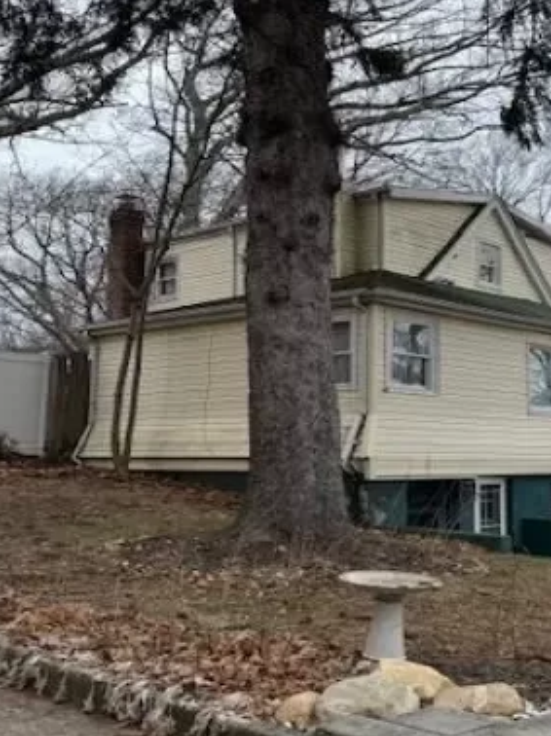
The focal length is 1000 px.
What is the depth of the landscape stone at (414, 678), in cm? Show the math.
Opposite edges: (380, 661), (437, 695)
Physical span ≈ 26.0 cm
Span in pixels = √((437 − 380)² + (695 − 661)²) = 66 px
Distance from the camera = focal length × physical span ÷ span in pixels = 1000 × 26.0 ÷ 66 = 393.9 cm
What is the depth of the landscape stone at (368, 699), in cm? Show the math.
Opposite edges: (317, 700), (420, 700)
Physical span ≈ 37.5 cm
Span in pixels = 420 − 317 = 103 px
Distance from the camera = focal length × physical span ÷ span in pixels = 1000 × 37.5 ÷ 103 = 364.1 cm
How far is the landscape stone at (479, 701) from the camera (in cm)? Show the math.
Opposite edges: (433, 700), (526, 704)
Physical span ≈ 35.3 cm
Span in pixels = √((526 − 433)² + (704 − 700)²) = 93 px
Distance from the camera = focal length × physical span ÷ span in pixels = 1000 × 35.3 ÷ 93 = 379.6 cm
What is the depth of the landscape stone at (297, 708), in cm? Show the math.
Opposite edges: (275, 710), (316, 710)
Physical span ≈ 15.8 cm
Span in pixels = 316 − 275 = 41 px
Distance from the camera = focal length × physical span ÷ span in pixels = 1000 × 15.8 ÷ 41 = 385.4 cm
